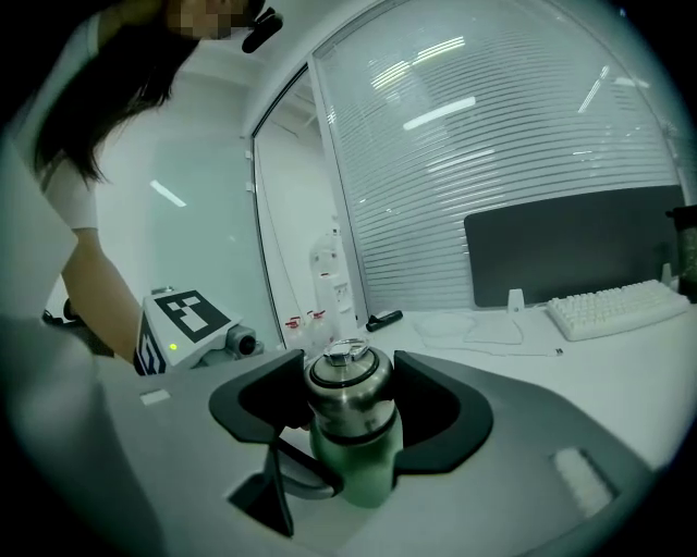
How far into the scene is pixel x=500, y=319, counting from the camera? Approx. 28.6 cm.
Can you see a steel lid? Yep.
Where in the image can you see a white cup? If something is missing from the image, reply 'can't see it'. can't see it
